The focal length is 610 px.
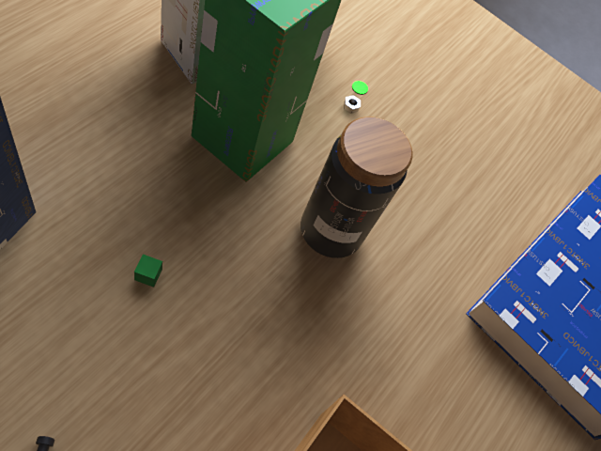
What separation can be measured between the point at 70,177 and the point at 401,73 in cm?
38.6

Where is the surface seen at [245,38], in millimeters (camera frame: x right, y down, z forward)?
(-41, -140, 462)

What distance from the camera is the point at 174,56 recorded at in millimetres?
650

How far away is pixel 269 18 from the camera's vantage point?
433mm

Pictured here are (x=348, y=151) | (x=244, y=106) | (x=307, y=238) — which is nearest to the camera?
(x=348, y=151)

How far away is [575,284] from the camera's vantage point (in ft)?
1.909

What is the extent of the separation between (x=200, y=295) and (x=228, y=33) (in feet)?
0.720

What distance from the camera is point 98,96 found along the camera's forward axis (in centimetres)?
61.0

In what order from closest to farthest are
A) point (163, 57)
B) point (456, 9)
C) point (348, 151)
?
1. point (348, 151)
2. point (163, 57)
3. point (456, 9)

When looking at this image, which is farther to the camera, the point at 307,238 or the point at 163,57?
the point at 163,57

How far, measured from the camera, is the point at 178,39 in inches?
24.45

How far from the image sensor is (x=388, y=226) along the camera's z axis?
0.610 metres

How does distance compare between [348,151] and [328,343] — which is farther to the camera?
[328,343]

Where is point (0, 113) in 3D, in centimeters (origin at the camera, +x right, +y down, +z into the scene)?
(-20.2, -7.6, 41.5)

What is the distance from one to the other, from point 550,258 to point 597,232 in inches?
2.76

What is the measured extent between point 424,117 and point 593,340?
291 millimetres

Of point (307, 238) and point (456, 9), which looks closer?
point (307, 238)

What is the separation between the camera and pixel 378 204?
1.617 feet

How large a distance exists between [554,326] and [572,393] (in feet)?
0.193

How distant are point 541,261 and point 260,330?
276mm

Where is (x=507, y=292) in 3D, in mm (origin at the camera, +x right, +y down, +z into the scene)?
(189, 61, 561)

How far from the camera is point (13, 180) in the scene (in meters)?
0.475

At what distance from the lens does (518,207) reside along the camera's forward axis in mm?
658
